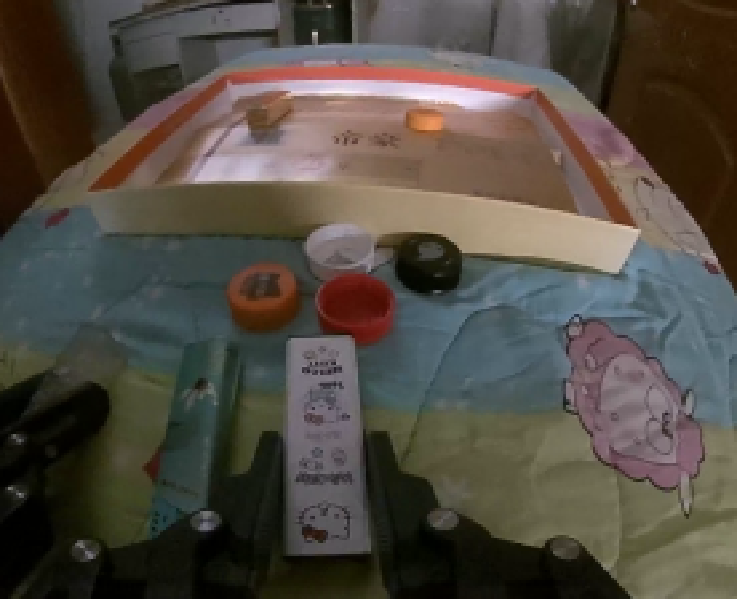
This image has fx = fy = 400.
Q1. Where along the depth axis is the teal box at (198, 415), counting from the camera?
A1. 4.8 inches.

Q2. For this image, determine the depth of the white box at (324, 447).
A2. 4.5 inches.

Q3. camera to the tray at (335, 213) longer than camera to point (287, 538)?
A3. Yes.

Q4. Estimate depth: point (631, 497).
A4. 4.4 inches.

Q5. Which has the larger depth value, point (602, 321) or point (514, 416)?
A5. Point (602, 321).

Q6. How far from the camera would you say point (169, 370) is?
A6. 5.7 inches.

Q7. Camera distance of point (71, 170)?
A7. 10.9 inches.

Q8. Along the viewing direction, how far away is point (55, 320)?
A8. 6.3 inches.

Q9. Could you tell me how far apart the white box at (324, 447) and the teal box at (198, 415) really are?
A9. 1.8 inches.

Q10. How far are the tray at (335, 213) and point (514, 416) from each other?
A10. 4.7 inches.

